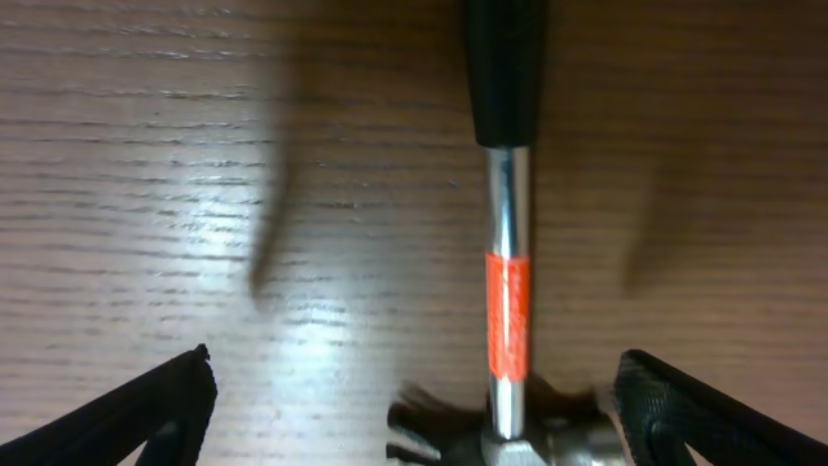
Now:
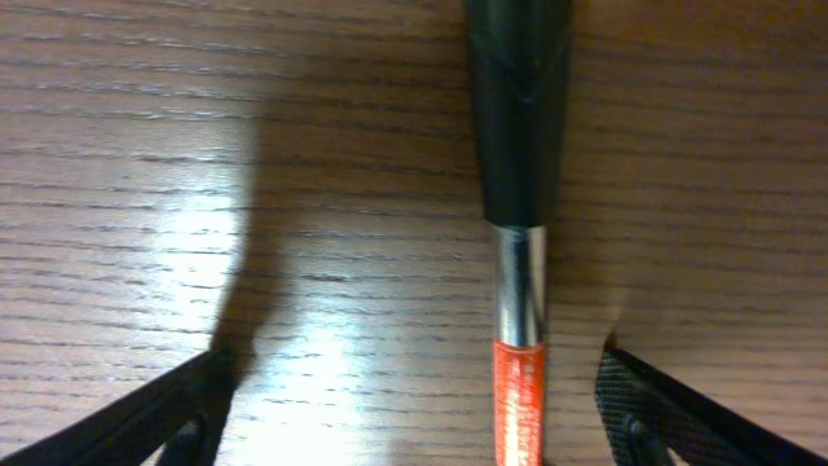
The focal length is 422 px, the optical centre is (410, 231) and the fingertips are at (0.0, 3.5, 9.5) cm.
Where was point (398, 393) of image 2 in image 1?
[401, 315]
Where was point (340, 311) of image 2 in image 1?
[350, 236]
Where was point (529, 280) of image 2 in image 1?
[516, 195]
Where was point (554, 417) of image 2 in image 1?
[541, 332]
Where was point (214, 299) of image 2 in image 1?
[237, 226]
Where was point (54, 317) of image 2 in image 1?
[95, 247]
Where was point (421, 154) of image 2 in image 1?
[420, 90]
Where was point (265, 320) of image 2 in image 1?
[283, 246]
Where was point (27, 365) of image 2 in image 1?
[71, 292]
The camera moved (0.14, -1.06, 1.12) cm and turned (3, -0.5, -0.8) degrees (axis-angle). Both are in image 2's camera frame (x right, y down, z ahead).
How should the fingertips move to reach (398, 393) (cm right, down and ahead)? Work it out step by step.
Match in image 1: (401, 315)
Lens distortion: small
Without the rotation = (401, 315) rotated by (-3, 0.5, 0.8) degrees = (403, 338)
Disparity in y = 338 - 393 = -55 px
Pixels from centre = 338 - 231 = 107 px
Depth = (focal length · move down - pixels from centre · move ahead) / disparity = (422 · (-1.06) - 107 · 1.12) / (-55) = (-447.32 - 119.84) / (-55) = -567.16 / (-55) = 10.3 cm
Right of the camera = (x - centre x) · depth / focal length = (398 - 410) · 10.3 / 422 = -0.3 cm
Down from the camera = (y - centre y) · depth / focal length = (393 - 231) · 10.3 / 422 = 4.0 cm
From the fingertips = (right, down, depth) - fingertips = (-0.3, 4.0, 10.3) - (0.0, 3.5, 9.5) = (-0.3, 0.5, 0.8) cm
Would the fingertips close on that exact spot? maybe
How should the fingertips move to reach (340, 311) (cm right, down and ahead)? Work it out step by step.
Match in image 1: (350, 236)
Lens distortion: small
Without the rotation = (350, 236) rotated by (-3, 0.5, 0.8) degrees = (353, 257)
Disparity in y = 257 - 311 = -54 px
Pixels from centre = 257 - 231 = 26 px
Depth = (focal length · move down - pixels from centre · move ahead) / disparity = (422 · (-1.06) - 26 · 1.12) / (-54) = (-447.32 - 29.12) / (-54) = -476.44 / (-54) = 8.8 cm
Right of the camera = (x - centre x) · depth / focal length = (340 - 410) · 8.8 / 422 = -1.5 cm
Down from the camera = (y - centre y) · depth / focal length = (311 - 231) · 8.8 / 422 = 1.7 cm
From the fingertips = (right, down, depth) - fingertips = (-1.5, 1.7, 8.8) - (0.0, 3.5, 9.5) = (-1.5, -1.8, -0.7) cm
Would the fingertips close on that exact spot? no
